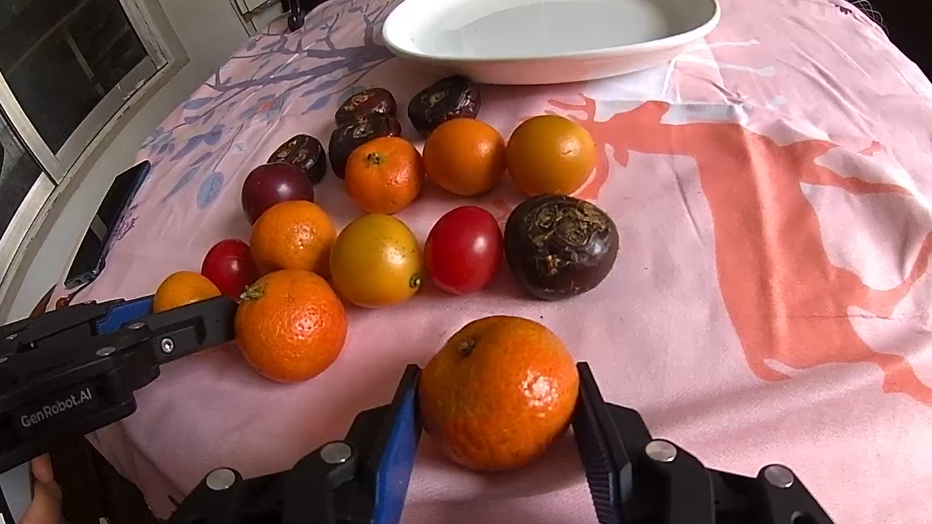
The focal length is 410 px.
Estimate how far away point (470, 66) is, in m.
0.203
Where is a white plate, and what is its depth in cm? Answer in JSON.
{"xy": [533, 18], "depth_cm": 28.5}
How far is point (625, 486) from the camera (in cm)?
6.8
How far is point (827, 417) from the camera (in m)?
0.095
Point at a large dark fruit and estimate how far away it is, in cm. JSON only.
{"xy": [563, 243], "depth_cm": 13.7}
